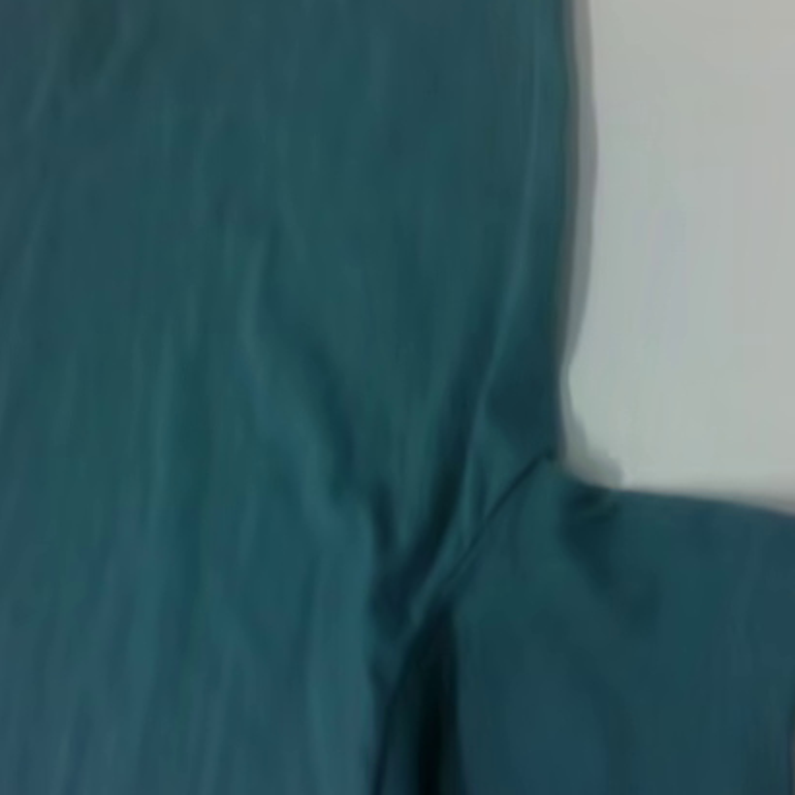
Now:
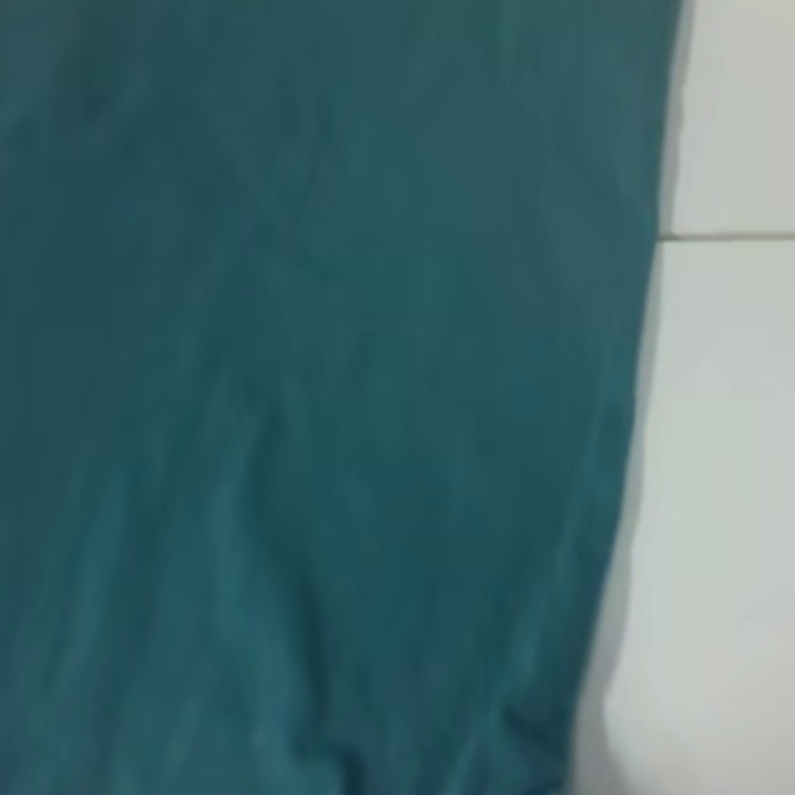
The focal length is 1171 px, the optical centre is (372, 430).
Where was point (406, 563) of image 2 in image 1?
[399, 316]
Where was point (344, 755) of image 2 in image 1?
[372, 492]
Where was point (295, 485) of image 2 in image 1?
[302, 288]
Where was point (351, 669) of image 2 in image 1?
[368, 421]
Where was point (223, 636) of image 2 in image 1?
[266, 433]
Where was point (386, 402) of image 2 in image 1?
[364, 187]
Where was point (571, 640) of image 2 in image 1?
[546, 325]
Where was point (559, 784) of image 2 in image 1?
[551, 454]
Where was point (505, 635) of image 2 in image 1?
[489, 342]
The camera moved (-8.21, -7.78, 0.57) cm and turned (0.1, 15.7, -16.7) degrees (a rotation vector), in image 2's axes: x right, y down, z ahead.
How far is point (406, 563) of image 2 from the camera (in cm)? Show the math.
Match in image 1: (399, 316)
Lens distortion: small
Corrected for the turn = (399, 316) rotated by (-0.1, -15.7, 16.7) degrees = (109, 280)
Disparity in x = 109 − 406 = -297 px
Pixels from centre = 109 − 372 = -263 px
Depth = (focal length × move right − pixels from centre × move ahead) ÷ disparity = (1171 × (-8.21) − (-263) × 0.57) ÷ (-297) = (-9613.91 − (-149.91)) ÷ (-297) = -9464 ÷ (-297) = 31.9 cm
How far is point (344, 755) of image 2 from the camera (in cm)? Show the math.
Match in image 1: (372, 492)
Lens distortion: small
Corrected for the turn = (372, 492) rotated by (-0.1, -15.7, 16.7) degrees = (28, 446)
Disparity in x = 28 − 344 = -316 px
Pixels from centre = 28 − 372 = -344 px
Depth = (focal length × move right − pixels from centre × move ahead) ÷ disparity = (1171 × (-8.21) − (-344) × 0.57) ÷ (-316) = (-9613.91 − (-196.08)) ÷ (-316) = -9417.83 ÷ (-316) = 29.8 cm
